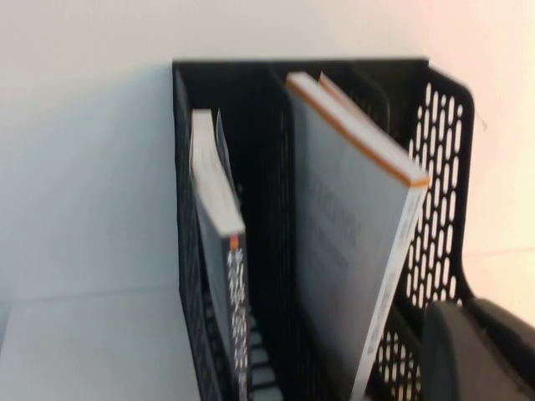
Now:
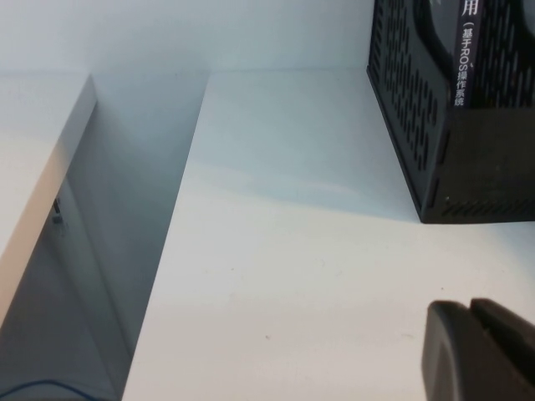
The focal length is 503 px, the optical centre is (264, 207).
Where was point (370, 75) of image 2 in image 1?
[181, 298]
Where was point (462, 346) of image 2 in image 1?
on the gripper
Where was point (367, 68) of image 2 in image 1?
[179, 288]
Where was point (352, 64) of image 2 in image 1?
[164, 284]
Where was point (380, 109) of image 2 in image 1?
[189, 343]
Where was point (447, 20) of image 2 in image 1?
[225, 337]
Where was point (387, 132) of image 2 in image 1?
[195, 377]
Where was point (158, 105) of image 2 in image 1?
out of view
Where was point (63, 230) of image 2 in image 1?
out of view
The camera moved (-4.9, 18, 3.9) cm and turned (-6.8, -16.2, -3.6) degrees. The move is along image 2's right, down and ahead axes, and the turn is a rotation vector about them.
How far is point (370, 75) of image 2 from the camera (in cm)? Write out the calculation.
Same point in image 1: (181, 298)
Lens distortion: small
Without the rotation = (181, 298) rotated by (6.8, 16.2, 3.6) degrees = (321, 236)
Shift in y = 236 - 75 = 161 px
Pixels from centre = 236 - 207 = 29 px
Depth = (focal length * move down - pixels from centre * move ahead) / shift = (503 * 18 - 29 * 3.9) / 161 = (9054 - 113.1) / 161 = 8940.9 / 161 = 55.5 cm
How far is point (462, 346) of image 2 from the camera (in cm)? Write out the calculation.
Same point in image 1: it moves with the camera, so can't triangulate
Estimated depth: about 8.8 cm
